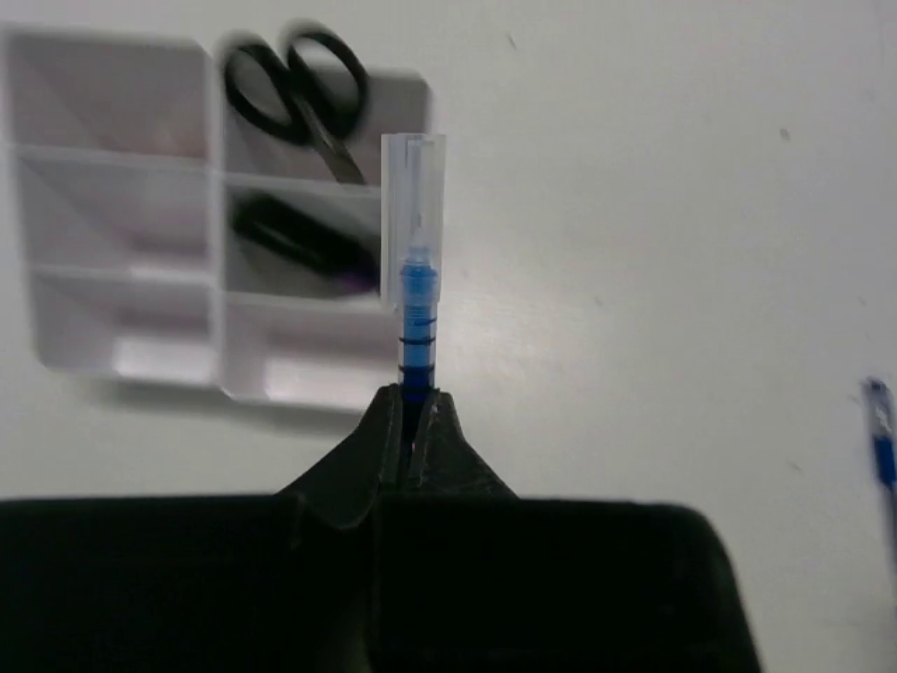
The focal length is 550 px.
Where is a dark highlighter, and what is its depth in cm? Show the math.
Pixel: (302, 239)
Edge pixels: (297, 264), (319, 220)
Apparent size = sqrt((319 - 297)^2 + (264 - 220)^2) = 49 px
True size: about 2.7 cm
Depth = focal length * true size / apparent size = 550 * 2.7 / 49 = 30.3 cm
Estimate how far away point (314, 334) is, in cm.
34.4
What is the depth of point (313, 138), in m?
0.268
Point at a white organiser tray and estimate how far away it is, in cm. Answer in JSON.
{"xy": [124, 368], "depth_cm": 34.2}
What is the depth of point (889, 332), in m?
0.365
